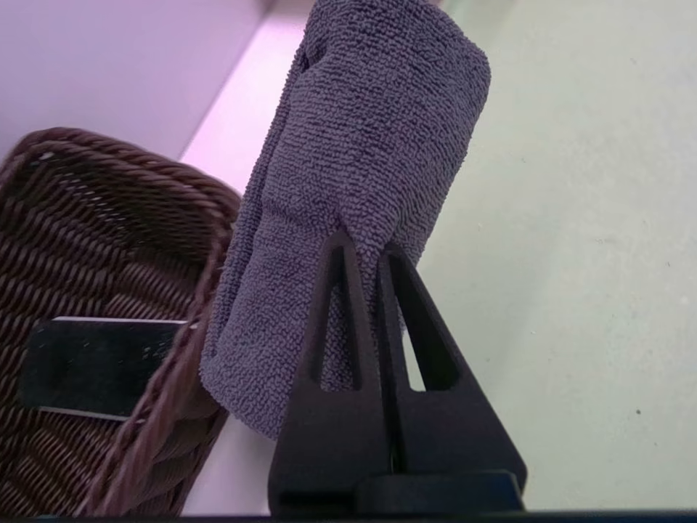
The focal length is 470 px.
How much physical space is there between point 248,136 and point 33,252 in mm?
168

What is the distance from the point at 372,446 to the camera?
0.224ft

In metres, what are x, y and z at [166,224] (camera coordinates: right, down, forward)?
(-0.109, -0.022, 0.274)

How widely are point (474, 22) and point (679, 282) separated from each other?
20.2 centimetres

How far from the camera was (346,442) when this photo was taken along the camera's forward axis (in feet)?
0.225

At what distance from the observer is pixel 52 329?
0.916ft

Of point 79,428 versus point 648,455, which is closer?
point 648,455

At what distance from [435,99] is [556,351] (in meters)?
0.150

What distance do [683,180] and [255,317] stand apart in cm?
21.6

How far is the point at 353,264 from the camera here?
4.33 inches

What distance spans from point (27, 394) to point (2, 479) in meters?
0.086

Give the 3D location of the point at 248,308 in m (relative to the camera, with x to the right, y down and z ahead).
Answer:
(-0.028, 0.013, 0.130)

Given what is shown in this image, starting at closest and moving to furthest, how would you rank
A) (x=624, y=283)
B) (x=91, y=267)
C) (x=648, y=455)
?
(x=648, y=455) < (x=624, y=283) < (x=91, y=267)

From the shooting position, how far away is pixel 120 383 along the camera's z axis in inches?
10.03

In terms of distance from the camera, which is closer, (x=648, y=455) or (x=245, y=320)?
(x=245, y=320)

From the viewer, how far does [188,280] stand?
1.017 feet

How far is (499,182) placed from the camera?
262 mm

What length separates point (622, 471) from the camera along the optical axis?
7.71 inches

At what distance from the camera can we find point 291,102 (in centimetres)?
13.0

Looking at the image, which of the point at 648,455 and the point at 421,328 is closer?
the point at 421,328

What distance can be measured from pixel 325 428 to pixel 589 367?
7.18 inches

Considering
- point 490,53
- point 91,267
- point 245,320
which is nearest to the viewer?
point 245,320

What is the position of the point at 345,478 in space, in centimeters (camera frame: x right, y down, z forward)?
(-0.1, 3.0, 6.4)
